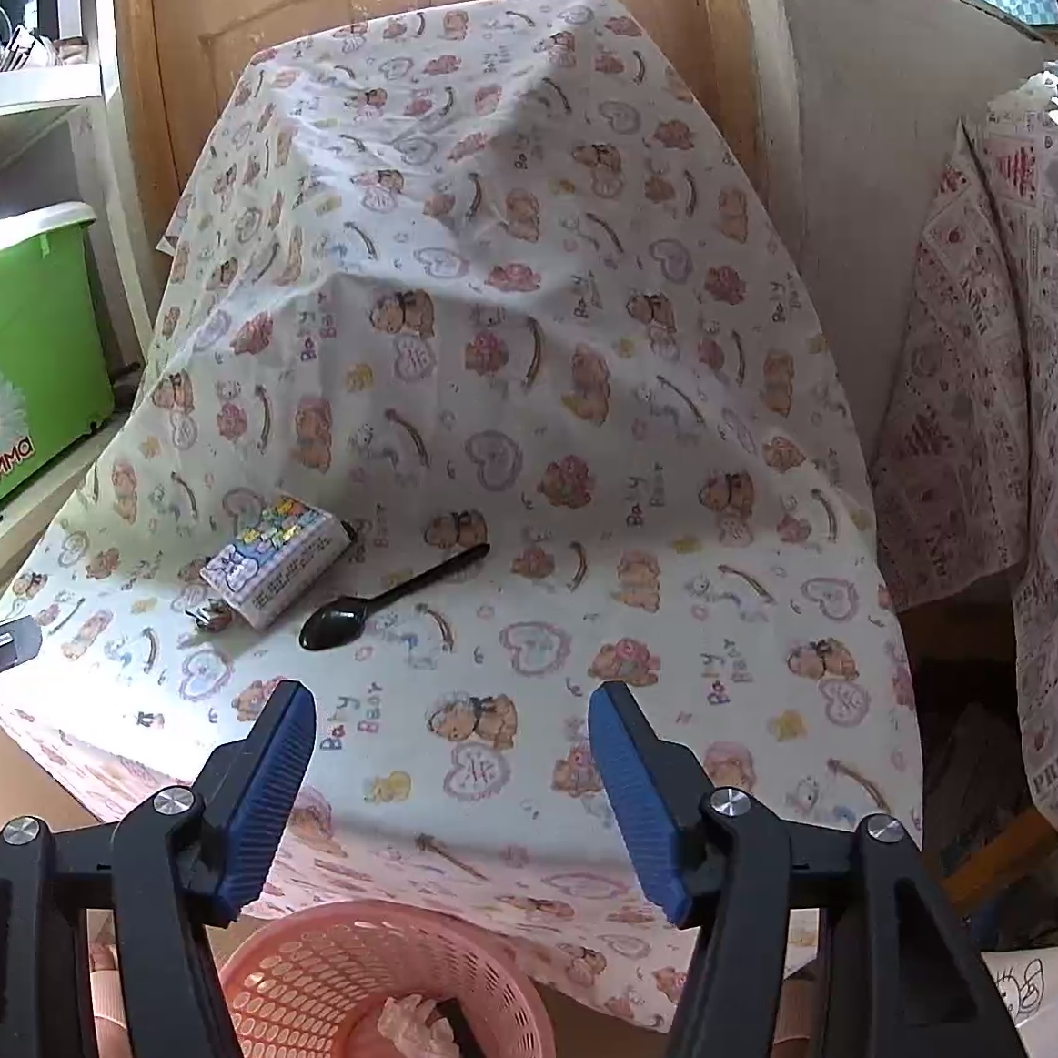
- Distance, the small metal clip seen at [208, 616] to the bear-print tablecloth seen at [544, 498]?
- About 20.5 cm apart.
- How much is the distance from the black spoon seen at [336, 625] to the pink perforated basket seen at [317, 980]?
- I'd say 35.4 cm.
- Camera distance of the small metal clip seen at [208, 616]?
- I'd estimate 29.2 cm.
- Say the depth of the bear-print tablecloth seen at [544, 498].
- It's 32.5 cm away.
